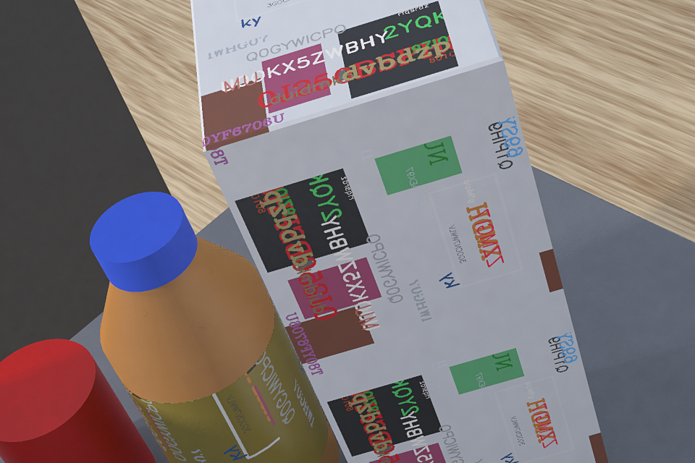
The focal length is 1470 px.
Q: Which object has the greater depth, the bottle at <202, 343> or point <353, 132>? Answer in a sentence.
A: Comparing point <353, 132> and the bottle at <202, 343>, the more distant object is the bottle at <202, 343>.
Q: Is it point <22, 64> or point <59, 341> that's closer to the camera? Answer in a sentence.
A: In this photo, of point <22, 64> and point <59, 341>, the one closer to the camera is point <59, 341>.
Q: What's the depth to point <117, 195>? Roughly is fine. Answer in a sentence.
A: Measured from the camera, point <117, 195> is 101cm away.
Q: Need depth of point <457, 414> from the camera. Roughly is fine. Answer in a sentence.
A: The range from the camera to point <457, 414> is 42cm.
